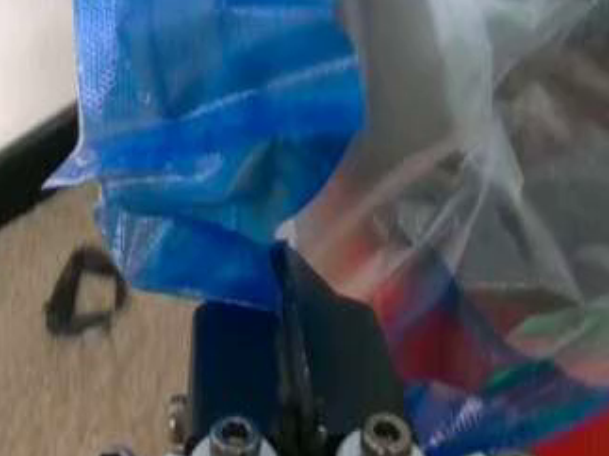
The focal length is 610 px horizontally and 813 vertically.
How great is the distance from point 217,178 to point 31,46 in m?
0.383

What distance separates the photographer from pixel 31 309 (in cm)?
43.9

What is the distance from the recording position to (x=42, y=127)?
0.464m

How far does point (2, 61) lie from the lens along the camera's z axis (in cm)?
42.5

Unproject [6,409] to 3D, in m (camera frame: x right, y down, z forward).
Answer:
(-0.209, 0.095, 0.399)

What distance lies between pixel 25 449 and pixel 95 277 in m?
0.109

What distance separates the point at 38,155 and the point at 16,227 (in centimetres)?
5.1

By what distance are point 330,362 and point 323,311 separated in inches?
0.49

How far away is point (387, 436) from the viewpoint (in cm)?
9.4

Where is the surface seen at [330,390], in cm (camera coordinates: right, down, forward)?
(0.4, 2.0, 10.1)

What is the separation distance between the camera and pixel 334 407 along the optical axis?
9.8cm

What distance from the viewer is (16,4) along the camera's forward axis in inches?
16.24

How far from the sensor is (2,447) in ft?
1.262

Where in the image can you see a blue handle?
(206, 74)

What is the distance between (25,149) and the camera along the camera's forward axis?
46.1cm
